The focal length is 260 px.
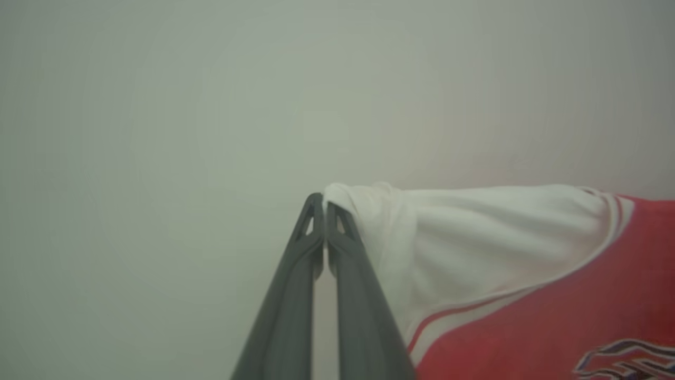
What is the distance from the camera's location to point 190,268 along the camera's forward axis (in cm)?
23.8

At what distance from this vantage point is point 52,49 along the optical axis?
0.19 m

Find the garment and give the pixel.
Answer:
(501, 232)

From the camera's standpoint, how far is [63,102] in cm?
20.2

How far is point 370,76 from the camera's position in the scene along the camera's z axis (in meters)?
0.20

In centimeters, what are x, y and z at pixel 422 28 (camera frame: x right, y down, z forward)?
(6.6, -11.7, 19.4)

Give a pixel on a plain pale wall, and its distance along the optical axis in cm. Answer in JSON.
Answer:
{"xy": [211, 105], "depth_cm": 20.5}

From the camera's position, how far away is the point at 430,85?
7.97 inches

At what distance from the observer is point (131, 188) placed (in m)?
0.22

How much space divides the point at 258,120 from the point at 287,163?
1.62 inches

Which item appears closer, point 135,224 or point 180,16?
point 180,16

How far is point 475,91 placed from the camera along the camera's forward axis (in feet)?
0.67

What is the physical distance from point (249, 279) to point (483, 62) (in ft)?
0.90

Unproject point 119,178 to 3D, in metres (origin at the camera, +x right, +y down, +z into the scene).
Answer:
(-0.185, -0.003, 0.217)

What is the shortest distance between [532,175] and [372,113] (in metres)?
0.15

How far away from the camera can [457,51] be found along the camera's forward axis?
0.648 feet

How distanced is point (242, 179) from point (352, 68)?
0.13 metres
